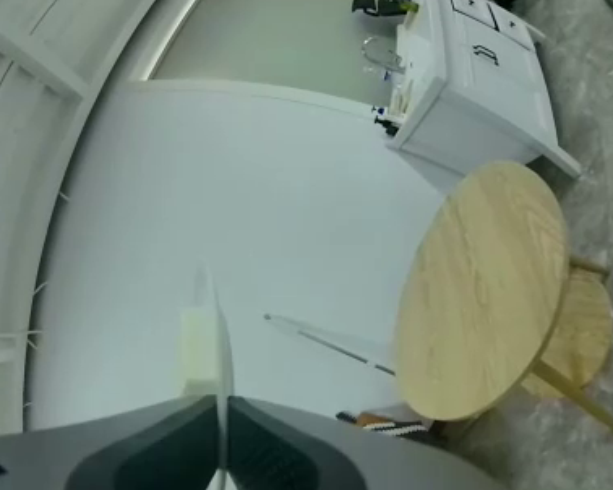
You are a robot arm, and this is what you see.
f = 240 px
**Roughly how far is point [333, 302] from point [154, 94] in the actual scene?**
Estimated: 148.8 cm.

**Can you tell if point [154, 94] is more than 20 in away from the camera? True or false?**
true

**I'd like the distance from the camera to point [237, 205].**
Approximately 109.5 cm.

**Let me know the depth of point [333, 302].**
Its depth is about 106.6 cm.

